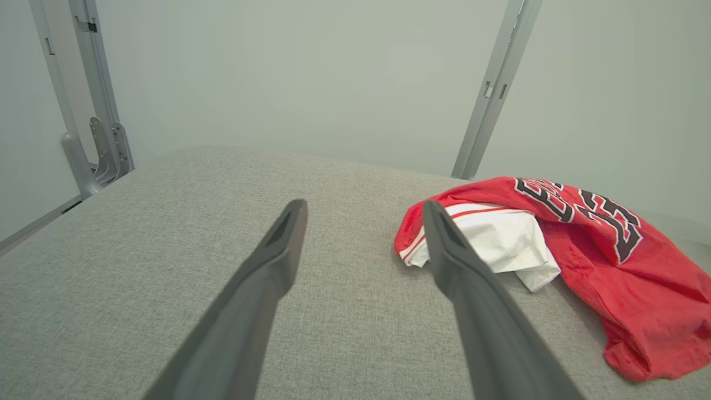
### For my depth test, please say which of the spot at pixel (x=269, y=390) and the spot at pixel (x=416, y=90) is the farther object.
the spot at pixel (x=416, y=90)

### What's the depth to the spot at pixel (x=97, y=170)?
706 millimetres

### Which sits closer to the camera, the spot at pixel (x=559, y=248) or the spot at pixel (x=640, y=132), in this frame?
the spot at pixel (x=559, y=248)

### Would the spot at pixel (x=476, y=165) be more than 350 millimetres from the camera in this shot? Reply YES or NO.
YES

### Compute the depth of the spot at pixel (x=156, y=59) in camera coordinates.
619 millimetres

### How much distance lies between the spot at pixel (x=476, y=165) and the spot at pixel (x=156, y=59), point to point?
794 millimetres

